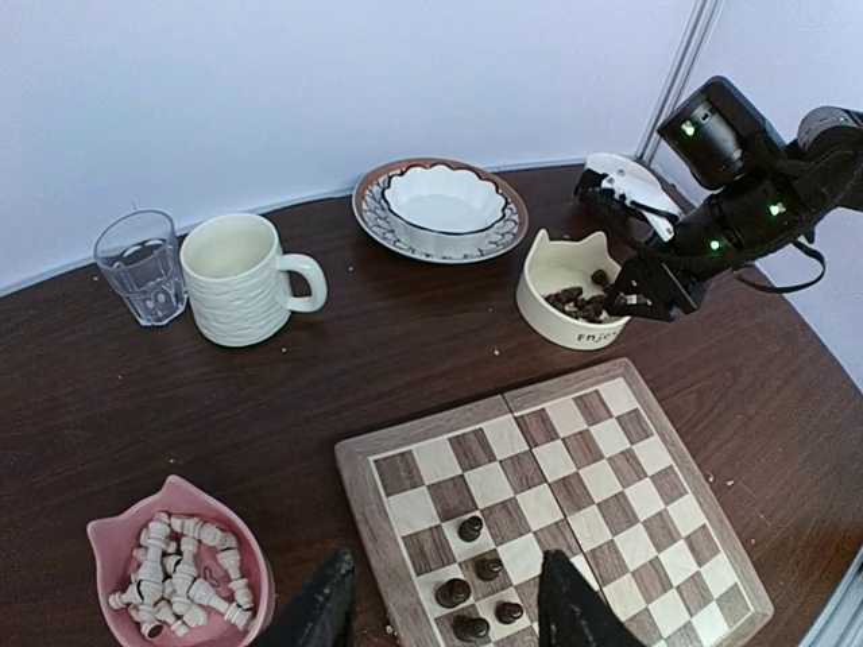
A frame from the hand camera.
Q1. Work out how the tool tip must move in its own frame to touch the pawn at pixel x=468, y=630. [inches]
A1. right by 0.6 inches, then down by 7.4 inches, then forward by 3.4 inches

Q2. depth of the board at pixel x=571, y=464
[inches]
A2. 13.5 inches

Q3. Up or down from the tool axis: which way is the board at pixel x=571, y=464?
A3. down

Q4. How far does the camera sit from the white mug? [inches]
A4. 15.5 inches

